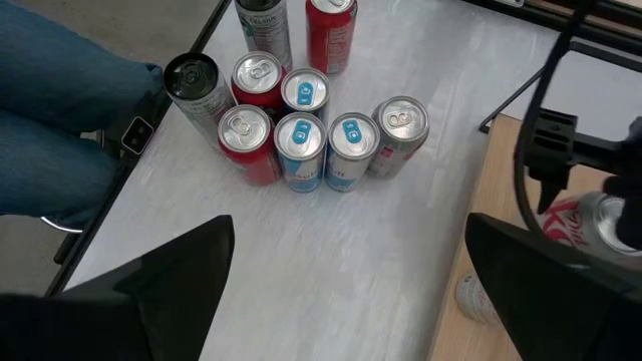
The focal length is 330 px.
Query: Suppose the red can near (328, 48) got nudged directly away from the black-topped can near (197, 88). Would it move to the left or right in the image?
Result: right
Query: Is it untrue that the black-topped can near (197, 88) is not right of the red can near (328, 48)?
Result: no
